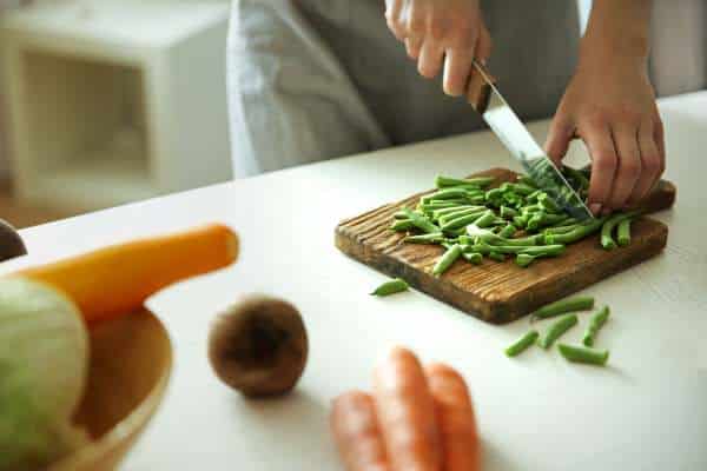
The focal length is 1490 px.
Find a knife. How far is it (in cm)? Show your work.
Pixel: (522, 143)
Endpoints: (471, 74), (582, 219)
Apparent size = √((582 - 471)² + (219 - 74)²) = 183 px
True size ≈ 15.5 cm
Depth = focal length · true size / apparent size = 1490 · 15.5 / 183 = 126.2 cm
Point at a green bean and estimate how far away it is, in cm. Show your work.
Pixel: (565, 306)
Endpoints: (533, 314), (593, 299)
Apparent size = √((593 - 533)² + (314 - 299)²) = 62 px
True size ≈ 4.7 cm
Depth = focal length · true size / apparent size = 1490 · 4.7 / 62 = 113.0 cm
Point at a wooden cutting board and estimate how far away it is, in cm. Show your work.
Pixel: (496, 277)
Endpoints: (343, 251), (663, 246)
Apparent size = √((663 - 343)² + (251 - 246)²) = 320 px
True size ≈ 25.2 cm
Depth = focal length · true size / apparent size = 1490 · 25.2 / 320 = 117.3 cm
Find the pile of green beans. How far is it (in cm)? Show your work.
Pixel: (503, 221)
Endpoints: (392, 221), (638, 214)
Apparent size = √((638 - 392)² + (221 - 214)²) = 246 px
True size ≈ 20.3 cm
Depth = focal length · true size / apparent size = 1490 · 20.3 / 246 = 123.0 cm
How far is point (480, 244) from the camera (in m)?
1.18
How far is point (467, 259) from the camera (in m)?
1.17
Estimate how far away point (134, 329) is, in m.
0.88
